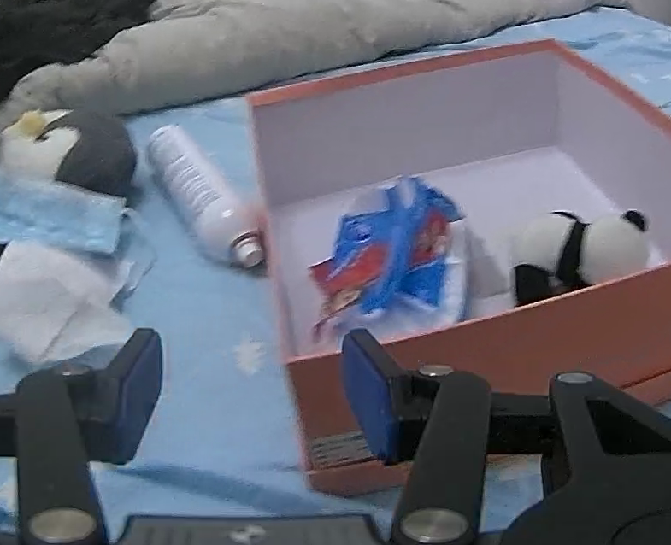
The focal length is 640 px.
Can you tell how far the point at (x=170, y=186) is from the camera?
Answer: 59.1 centimeters.
quick q: the point at (x=28, y=230) under 90 centimeters from the cam? (yes/no)
Answer: Yes.
Which one is more distant from the lens: the point at (x=155, y=319) or the point at (x=447, y=26)?
Answer: The point at (x=447, y=26).
Distance from the point at (x=103, y=255) to the point at (x=170, y=186)?
Answer: 9.4 centimeters.
Depth reading at the point at (x=49, y=149)?
Answer: 55.2 centimeters.
Quick check: how far is the point at (x=28, y=230) from the point at (x=501, y=77)?
Answer: 46.3 centimeters.
